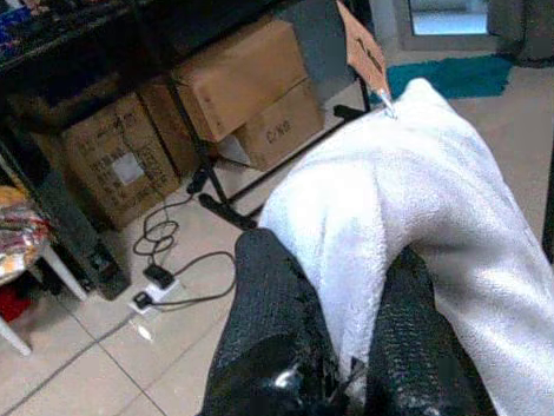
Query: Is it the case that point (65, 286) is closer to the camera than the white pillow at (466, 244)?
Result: no
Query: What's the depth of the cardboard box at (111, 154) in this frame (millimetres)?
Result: 1504 millimetres
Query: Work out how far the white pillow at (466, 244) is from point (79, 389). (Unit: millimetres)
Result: 1206 millimetres
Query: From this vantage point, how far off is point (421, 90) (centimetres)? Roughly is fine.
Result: 18 centimetres
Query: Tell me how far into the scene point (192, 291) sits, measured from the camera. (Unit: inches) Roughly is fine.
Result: 49 inches
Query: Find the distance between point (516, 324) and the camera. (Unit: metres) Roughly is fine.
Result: 0.10 metres
